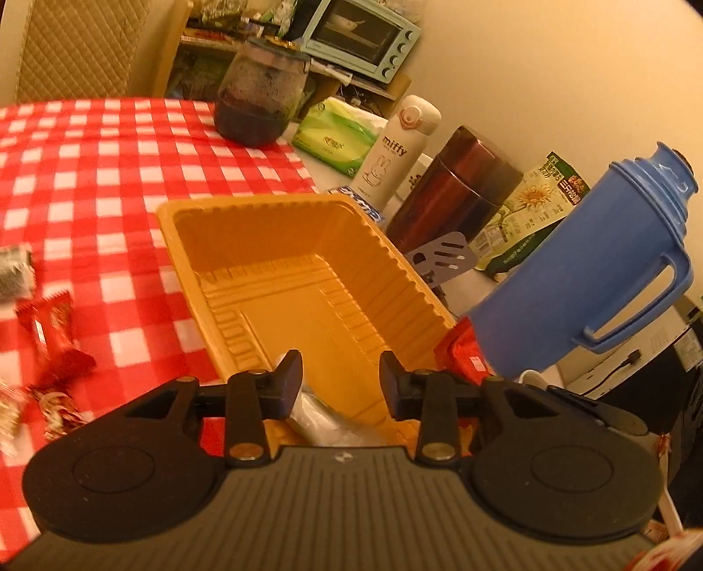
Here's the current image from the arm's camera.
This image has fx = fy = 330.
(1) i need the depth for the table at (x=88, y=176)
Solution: It's 0.268 m away.
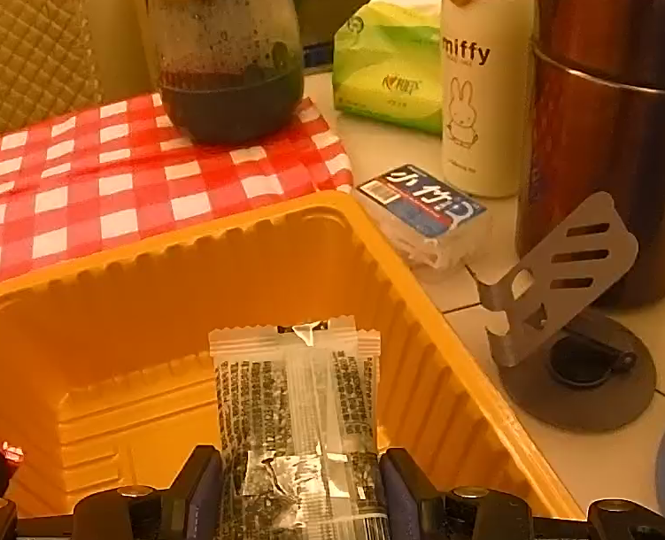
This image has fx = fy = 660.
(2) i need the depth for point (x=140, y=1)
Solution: It's 1.013 m away.
